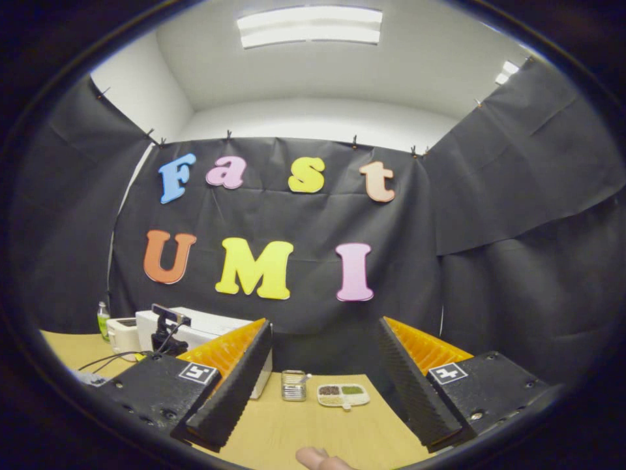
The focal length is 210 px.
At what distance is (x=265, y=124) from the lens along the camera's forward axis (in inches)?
72.07

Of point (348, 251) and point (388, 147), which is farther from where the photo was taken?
point (388, 147)

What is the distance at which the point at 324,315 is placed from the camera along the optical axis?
0.91m

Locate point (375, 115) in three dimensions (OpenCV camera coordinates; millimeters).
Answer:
(675, -1502, 1882)

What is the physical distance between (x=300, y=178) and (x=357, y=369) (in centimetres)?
122.1

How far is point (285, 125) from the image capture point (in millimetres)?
1816

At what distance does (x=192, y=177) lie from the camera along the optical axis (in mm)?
1142

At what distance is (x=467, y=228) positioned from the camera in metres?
0.77

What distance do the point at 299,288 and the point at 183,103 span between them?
291.1cm

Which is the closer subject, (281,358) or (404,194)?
(281,358)

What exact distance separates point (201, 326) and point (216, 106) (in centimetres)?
291.8

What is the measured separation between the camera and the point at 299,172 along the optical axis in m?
1.19

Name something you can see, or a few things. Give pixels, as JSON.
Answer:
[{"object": "table", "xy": [303, 431]}]

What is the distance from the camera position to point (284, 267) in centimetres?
100.5

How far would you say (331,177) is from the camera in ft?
3.96

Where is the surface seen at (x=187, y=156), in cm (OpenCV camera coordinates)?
(-87.8, -62.1, 117.7)

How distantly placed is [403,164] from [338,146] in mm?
450

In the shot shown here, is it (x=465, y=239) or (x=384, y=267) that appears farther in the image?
(x=384, y=267)
